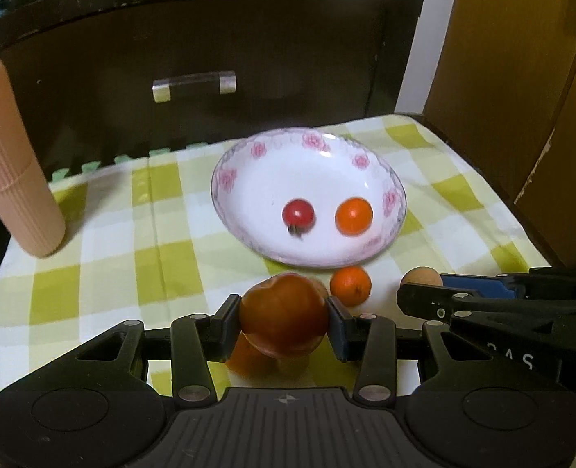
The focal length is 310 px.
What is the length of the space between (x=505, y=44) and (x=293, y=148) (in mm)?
687

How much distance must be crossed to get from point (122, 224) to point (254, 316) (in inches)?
8.18

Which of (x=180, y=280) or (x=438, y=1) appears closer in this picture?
(x=180, y=280)

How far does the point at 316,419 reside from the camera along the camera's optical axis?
5.2 cm

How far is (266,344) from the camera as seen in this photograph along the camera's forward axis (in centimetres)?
12.9

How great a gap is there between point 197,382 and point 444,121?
99.5 cm

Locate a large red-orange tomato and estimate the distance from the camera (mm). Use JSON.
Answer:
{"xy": [283, 316], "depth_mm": 127}

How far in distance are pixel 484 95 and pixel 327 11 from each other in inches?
24.79

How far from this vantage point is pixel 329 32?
29.4cm

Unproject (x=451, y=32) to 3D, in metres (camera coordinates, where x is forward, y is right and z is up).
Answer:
(0.673, 0.490, 0.603)

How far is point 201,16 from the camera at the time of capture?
0.799ft

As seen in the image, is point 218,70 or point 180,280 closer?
point 180,280

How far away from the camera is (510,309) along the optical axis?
0.310 ft

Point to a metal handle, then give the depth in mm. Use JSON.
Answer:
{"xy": [194, 85], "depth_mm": 285}

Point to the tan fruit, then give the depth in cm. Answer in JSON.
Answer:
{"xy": [421, 276], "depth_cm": 16.6}

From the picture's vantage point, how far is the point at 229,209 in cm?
26.7

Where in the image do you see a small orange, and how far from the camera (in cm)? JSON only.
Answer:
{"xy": [354, 215], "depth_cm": 26.0}

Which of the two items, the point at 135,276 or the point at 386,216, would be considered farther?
the point at 386,216

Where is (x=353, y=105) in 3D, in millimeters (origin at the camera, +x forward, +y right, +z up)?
(382, 89, 173)

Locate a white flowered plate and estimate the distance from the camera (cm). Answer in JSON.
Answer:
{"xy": [242, 185], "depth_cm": 30.1}

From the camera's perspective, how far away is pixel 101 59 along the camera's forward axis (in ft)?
0.782

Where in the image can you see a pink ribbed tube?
(5, 160)

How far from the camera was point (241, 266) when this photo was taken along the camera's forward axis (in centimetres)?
25.7
